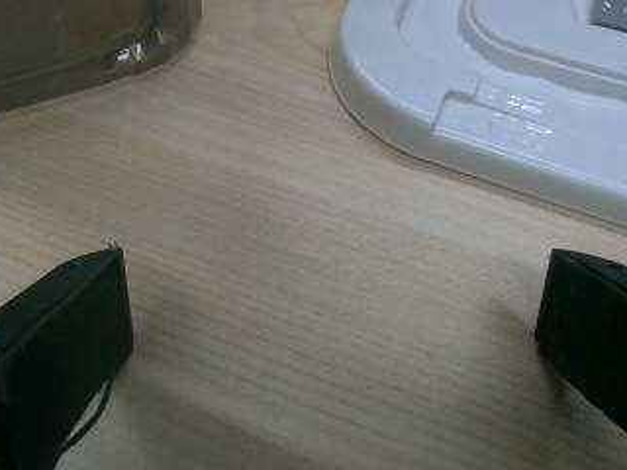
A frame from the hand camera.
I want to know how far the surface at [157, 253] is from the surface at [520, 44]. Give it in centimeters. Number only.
12.0

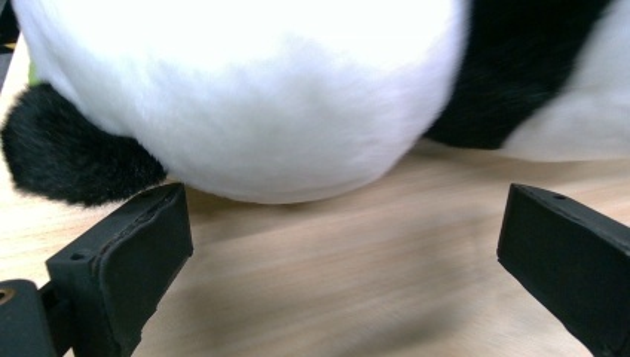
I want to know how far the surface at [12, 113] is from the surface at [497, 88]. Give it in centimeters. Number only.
11.1

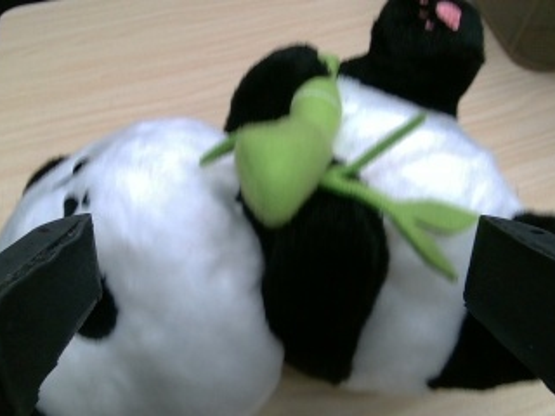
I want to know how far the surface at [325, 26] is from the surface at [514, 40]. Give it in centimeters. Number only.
16.7

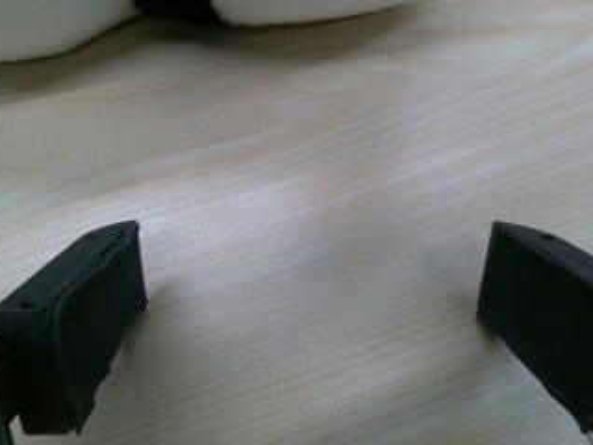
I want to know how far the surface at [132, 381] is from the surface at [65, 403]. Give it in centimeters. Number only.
3.4

